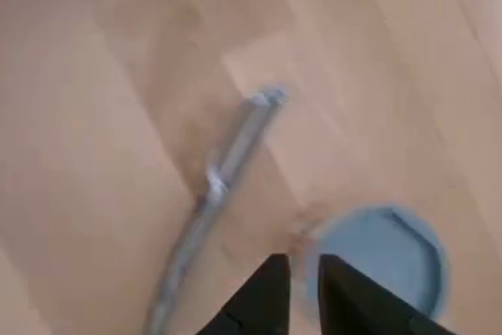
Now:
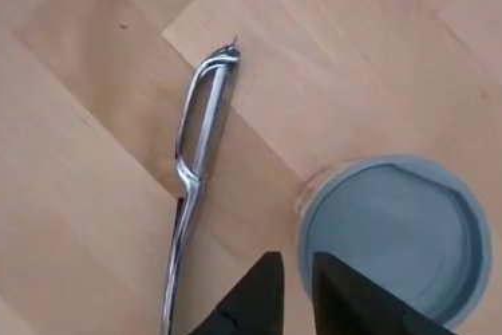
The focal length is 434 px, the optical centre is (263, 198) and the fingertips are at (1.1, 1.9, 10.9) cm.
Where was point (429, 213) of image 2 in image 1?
[401, 252]
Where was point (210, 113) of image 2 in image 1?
[248, 137]
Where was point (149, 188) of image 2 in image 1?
[174, 181]
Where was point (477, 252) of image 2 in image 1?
[436, 289]
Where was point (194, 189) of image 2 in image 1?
[218, 193]
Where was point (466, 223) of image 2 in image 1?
[434, 267]
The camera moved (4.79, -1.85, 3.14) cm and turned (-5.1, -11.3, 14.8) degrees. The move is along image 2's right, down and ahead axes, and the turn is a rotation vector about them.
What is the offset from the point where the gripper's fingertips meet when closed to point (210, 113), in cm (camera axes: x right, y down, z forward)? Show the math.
Match in image 1: (248, 137)
Lens distortion: small
Without the rotation = (248, 137) rotated by (5.1, 11.3, -14.8) degrees = (313, 91)
Parallax in x = 313 - 210 = 103 px
Pixels from centre = 313 - 263 = 50 px
Depth = (focal length · move right - pixels from centre · move ahead) / parallax = (434 · 4.79 - 50 · 3.14) / 103 = (2078.86 - 157) / 103 = 1921.86 / 103 = 18.7 cm
Right of the camera = (x - centre x) · depth / focal length = (210 - 263) · 18.7 / 434 = -2.3 cm
Down from the camera = (y - centre y) · depth / focal length = (113 - 198) · 18.7 / 434 = -3.7 cm
From the fingertips = (right, down, depth) - fingertips = (-2.3, -3.7, 18.7) - (1.1, 1.9, 10.9) = (-3.4, -5.6, 7.8) cm
Between the fingers? no
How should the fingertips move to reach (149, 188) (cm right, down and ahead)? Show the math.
Match in image 1: (174, 181)
Lens distortion: small
Without the rotation = (174, 181) rotated by (5.1, 11.3, -14.8) degrees = (253, 155)
Parallax in x = 253 - 149 = 104 px
Pixels from centre = 253 - 263 = -10 px
Depth = (focal length · move right - pixels from centre · move ahead) / parallax = (434 · 4.79 - (-10) · 3.14) / 104 = (2078.86 - (-31.4)) / 104 = 2110.26 / 104 = 20.3 cm
Right of the camera = (x - centre x) · depth / focal length = (149 - 263) · 20.3 / 434 = -5.3 cm
Down from the camera = (y - centre y) · depth / focal length = (188 - 198) · 20.3 / 434 = -0.5 cm
From the fingertips = (right, down, depth) - fingertips = (-5.3, -0.5, 20.3) - (1.1, 1.9, 10.9) = (-6.4, -2.4, 9.4) cm
Between the fingers? no
